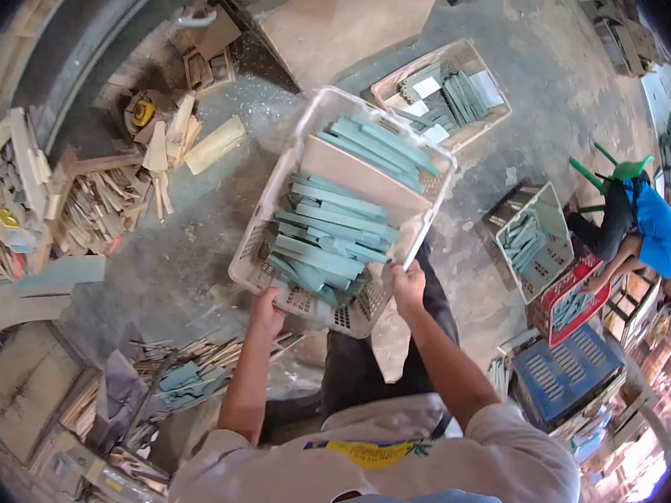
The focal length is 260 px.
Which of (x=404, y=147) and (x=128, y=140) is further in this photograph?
(x=128, y=140)

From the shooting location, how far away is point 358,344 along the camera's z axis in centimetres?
69.4

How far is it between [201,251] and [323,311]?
0.865 m

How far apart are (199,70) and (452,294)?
64.34 inches

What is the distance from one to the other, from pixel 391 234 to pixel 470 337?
4.003 ft

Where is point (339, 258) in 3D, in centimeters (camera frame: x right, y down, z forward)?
(0.8, 1.6, 57.9)

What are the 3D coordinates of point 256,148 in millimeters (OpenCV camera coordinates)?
(-323, -428, 975)

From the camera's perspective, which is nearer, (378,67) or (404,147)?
(404,147)

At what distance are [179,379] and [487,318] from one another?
1.952 m

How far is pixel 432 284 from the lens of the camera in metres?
0.845

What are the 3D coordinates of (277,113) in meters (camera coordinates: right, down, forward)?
(-0.225, -0.545, 0.902)

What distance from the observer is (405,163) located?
55.8 centimetres

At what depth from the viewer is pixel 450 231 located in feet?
3.683

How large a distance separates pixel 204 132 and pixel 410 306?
1.039 metres

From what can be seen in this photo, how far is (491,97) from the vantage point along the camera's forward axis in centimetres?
76.1

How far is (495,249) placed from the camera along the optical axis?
1157 mm

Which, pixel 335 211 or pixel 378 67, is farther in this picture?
pixel 378 67

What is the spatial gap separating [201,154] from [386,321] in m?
1.210

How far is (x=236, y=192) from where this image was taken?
1062 mm

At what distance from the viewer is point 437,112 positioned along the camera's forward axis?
0.896m

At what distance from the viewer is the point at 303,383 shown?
5.046ft
